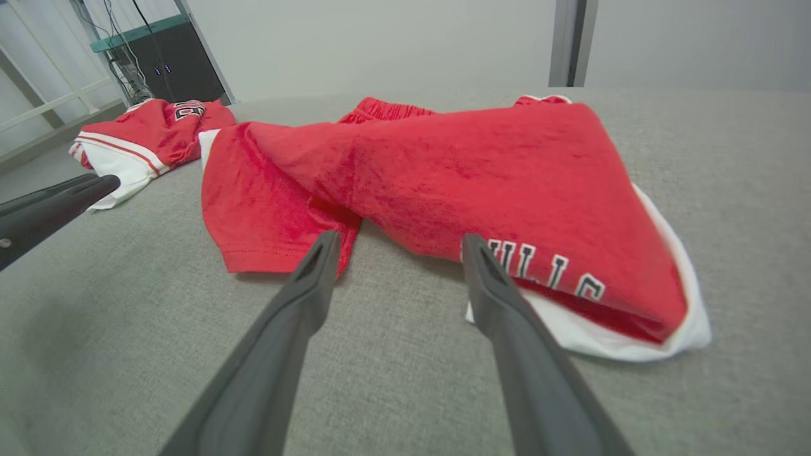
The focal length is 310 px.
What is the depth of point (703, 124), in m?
0.235
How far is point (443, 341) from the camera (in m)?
0.144
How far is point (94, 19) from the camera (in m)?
1.313
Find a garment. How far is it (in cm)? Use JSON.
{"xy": [508, 173], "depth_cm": 14.4}
